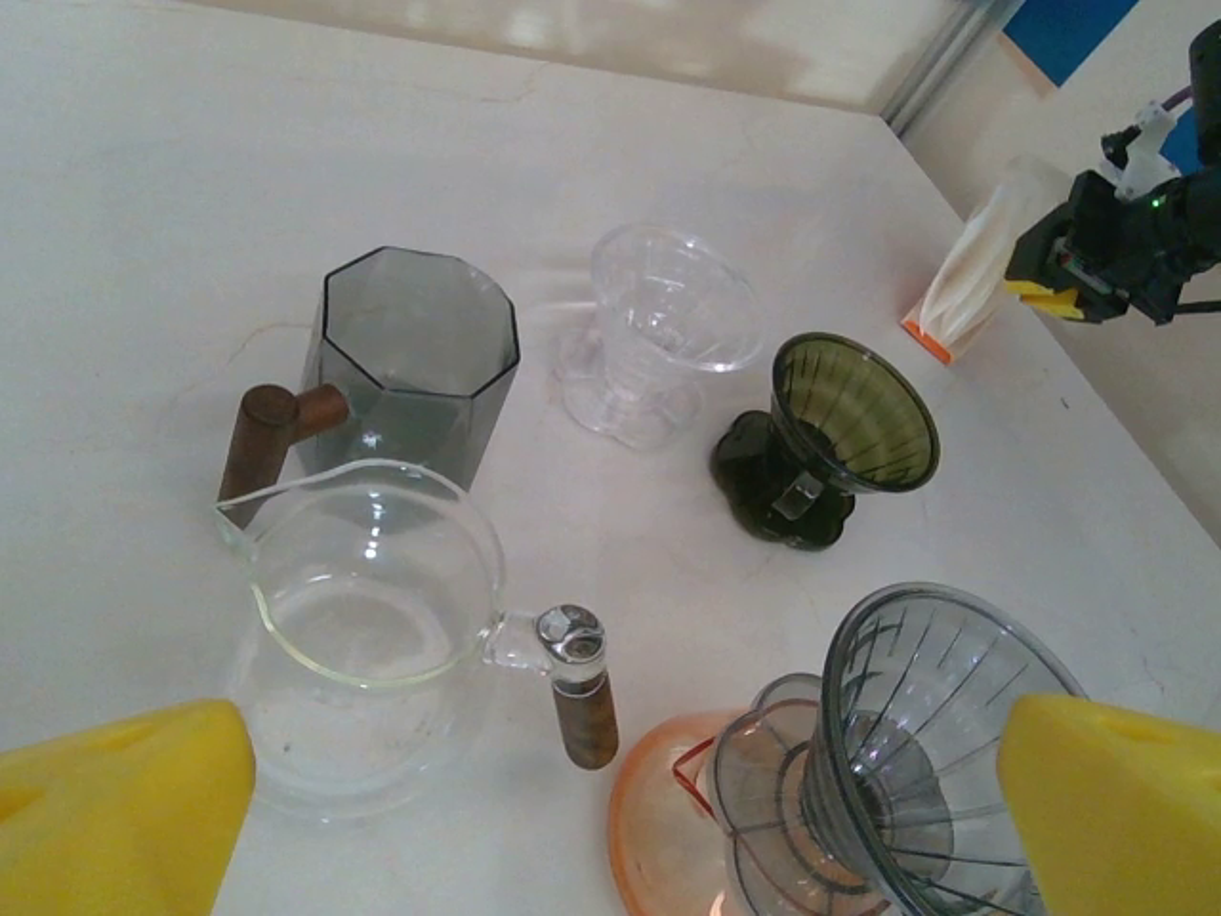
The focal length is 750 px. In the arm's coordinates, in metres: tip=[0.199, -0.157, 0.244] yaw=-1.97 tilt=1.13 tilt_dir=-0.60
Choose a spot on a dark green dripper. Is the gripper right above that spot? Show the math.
Dark green dripper: pixel (840, 420)
Going straight down, the gripper lands: below the image
Error right in the image ≈ 0.223 m
Error up in the image ≈ 0.262 m
Image right, in the arm's axes = (cos(yaw), sin(yaw)) = (cos(-1.97), sin(-1.97)) = (-0.389, -0.921)
Image up, in the arm's axes = (-sin(yaw), cos(yaw)) = (0.921, -0.389)
Move = error right × image right + error up × image up = 0.223 × (-0.389, -0.921) + 0.262 × (0.921, -0.389) = (0.155, -0.307) m
New position = tip + move = (0.199, -0.157) + (0.155, -0.307) = (0.354, -0.464) m
Distance to move = √(0.155² + (-0.307)²) = 0.344 m
Lined up (within 0.02 m)? 0.344 ≥ 0.02, so no
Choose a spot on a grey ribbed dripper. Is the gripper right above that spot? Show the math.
Grey ribbed dripper: pixel (945, 745)
Going straight down, the gripper lands: below the image
Error right in the image ≈ 0.161 m
Error up in the image ≈ 0.044 m
Image right, in the arm's axes = (cos(yaw), sin(yaw)) = (cos(-1.97), sin(-1.97)) = (-0.389, -0.921)
Image up, in the arm's axes = (-sin(yaw), cos(yaw)) = (0.921, -0.389)
Move = error right × image right + error up × image up = 0.161 × (-0.389, -0.921) + 0.044 × (0.921, -0.389) = (-0.022, -0.165) m
New position = tip + move = (0.199, -0.157) + (-0.022, -0.165) = (0.177, -0.322) m
Distance to move = √((-0.022)² + (-0.165)²) = 0.166 m
Lined up (within 0.02 m)? 0.166 ≥ 0.02, so no
